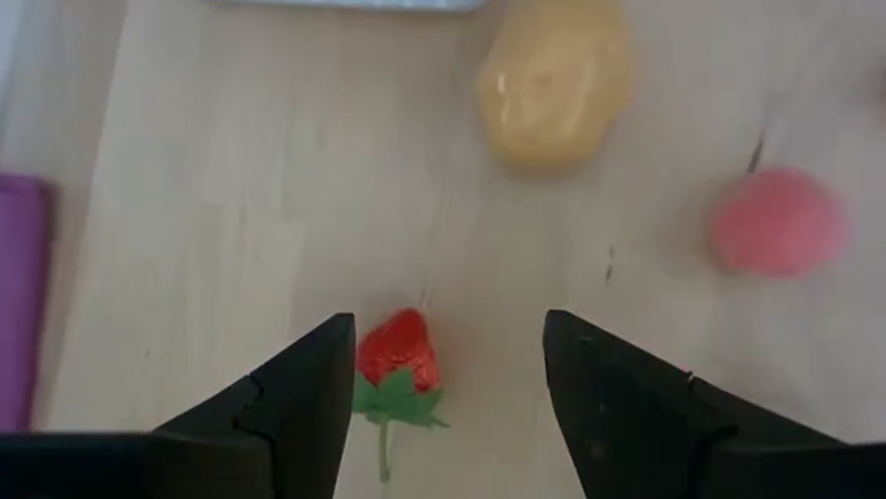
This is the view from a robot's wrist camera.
To center the gripper's aim on the red strawberry at pixel (397,347), which vertical direction in the camera picture? down
How far away does the red strawberry at pixel (397,347) sit from the point where this was shot (inches)? 6
